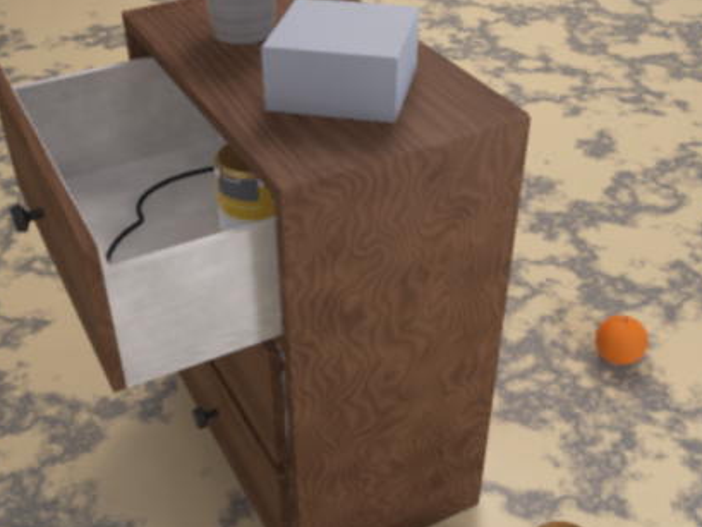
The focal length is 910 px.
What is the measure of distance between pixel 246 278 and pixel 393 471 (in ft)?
1.084

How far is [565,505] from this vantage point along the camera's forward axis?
110.7 cm

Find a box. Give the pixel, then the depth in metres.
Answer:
[340, 59], 0.761 metres

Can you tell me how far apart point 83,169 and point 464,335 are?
1.547 feet

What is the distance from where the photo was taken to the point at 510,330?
1.361 meters

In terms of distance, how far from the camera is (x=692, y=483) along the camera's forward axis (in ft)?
3.727

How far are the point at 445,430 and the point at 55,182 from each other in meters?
0.489

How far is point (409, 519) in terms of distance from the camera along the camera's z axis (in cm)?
105.1

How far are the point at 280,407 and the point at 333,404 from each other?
5.1cm

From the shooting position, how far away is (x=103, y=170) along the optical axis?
1.045 metres

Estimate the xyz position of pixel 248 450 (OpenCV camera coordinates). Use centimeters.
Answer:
(-11.5, 20.9, 101.5)

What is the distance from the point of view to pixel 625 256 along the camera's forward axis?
1507mm

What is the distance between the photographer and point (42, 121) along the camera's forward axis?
3.212 ft

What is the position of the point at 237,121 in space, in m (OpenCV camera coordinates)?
(-0.099, -0.124, 0.792)

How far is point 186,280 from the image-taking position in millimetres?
736
